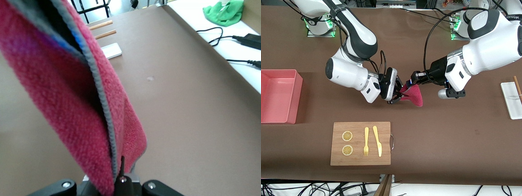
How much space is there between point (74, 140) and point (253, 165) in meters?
0.45

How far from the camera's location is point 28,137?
1.856ft

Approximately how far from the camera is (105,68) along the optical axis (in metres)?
0.11

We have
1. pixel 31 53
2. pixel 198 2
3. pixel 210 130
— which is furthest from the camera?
pixel 198 2

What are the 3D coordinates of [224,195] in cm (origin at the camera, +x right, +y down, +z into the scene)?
(19.6, 20.5, 36.2)

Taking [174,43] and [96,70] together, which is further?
[174,43]

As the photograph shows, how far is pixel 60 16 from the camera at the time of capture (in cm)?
9.0

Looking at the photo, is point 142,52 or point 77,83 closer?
point 77,83

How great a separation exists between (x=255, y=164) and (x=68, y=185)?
0.44 metres

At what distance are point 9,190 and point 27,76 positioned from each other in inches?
20.76

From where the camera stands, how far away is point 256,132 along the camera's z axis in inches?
17.46

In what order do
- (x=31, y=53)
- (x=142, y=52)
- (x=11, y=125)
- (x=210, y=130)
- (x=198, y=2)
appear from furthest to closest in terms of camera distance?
(x=198, y=2)
(x=142, y=52)
(x=11, y=125)
(x=210, y=130)
(x=31, y=53)

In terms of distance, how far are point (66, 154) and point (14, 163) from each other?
0.538ft

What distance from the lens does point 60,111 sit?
93mm

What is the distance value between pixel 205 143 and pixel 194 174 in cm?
8.9

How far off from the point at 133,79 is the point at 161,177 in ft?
1.21

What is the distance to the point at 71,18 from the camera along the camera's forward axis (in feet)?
0.30

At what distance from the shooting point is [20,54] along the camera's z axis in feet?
0.26

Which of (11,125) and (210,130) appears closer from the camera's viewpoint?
(210,130)

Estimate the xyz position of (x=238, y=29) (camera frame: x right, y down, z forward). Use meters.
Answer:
(0.465, -0.295, 0.769)

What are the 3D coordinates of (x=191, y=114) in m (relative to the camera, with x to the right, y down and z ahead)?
(0.178, 0.049, 0.514)

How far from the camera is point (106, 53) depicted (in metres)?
0.81

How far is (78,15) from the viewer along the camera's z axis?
105mm
